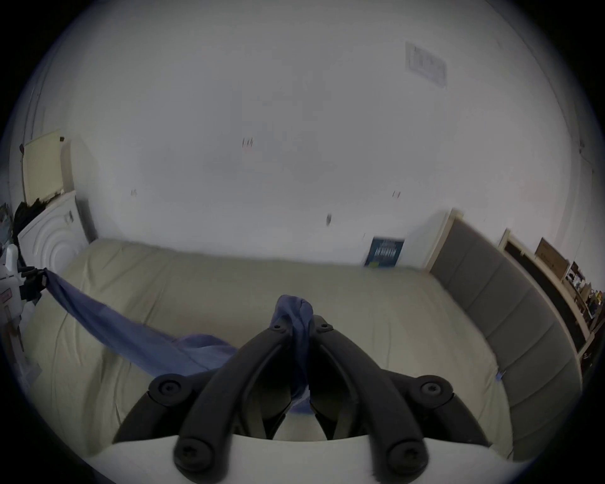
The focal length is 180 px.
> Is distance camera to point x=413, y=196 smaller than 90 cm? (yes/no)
Yes
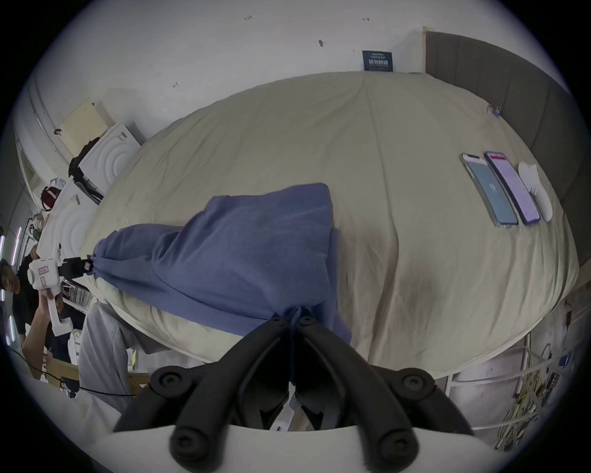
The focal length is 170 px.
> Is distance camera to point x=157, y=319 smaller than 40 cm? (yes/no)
Yes
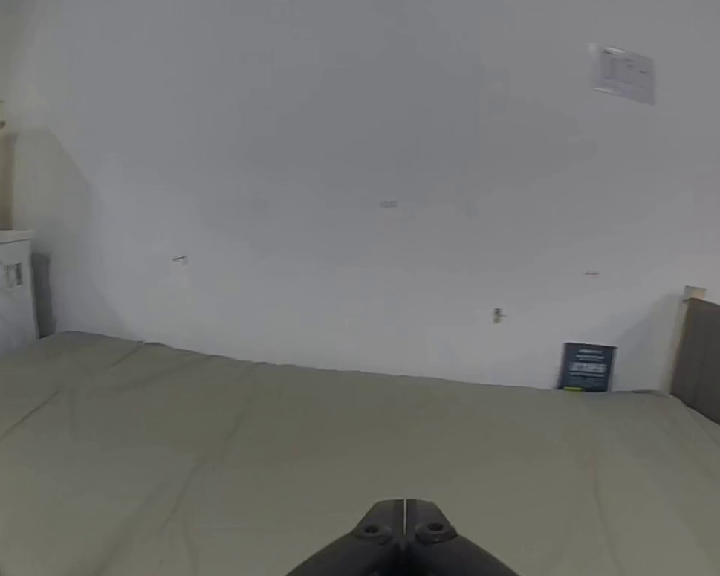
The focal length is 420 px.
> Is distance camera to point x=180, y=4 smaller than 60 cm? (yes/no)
No
